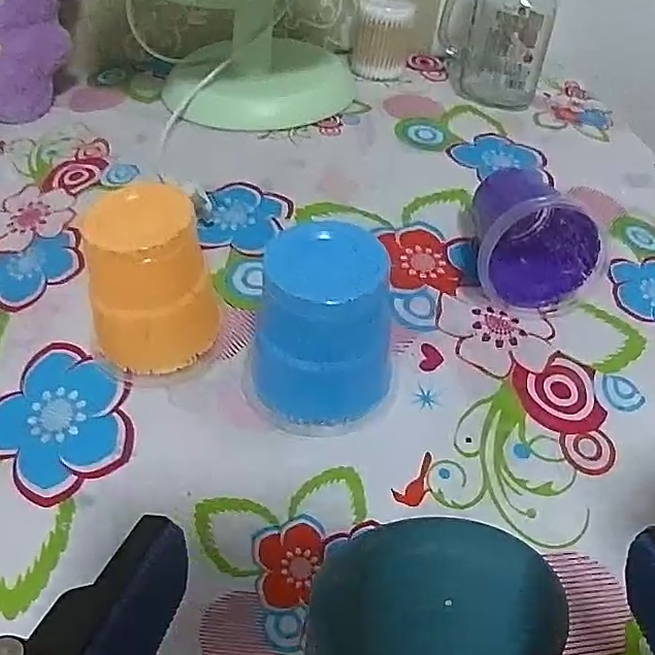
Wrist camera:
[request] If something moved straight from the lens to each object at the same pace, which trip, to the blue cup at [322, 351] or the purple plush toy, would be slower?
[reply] the purple plush toy
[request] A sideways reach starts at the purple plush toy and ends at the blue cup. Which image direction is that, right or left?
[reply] right
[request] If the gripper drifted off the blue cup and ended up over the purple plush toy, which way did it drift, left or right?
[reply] left
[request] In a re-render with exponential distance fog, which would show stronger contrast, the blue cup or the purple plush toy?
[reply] the blue cup
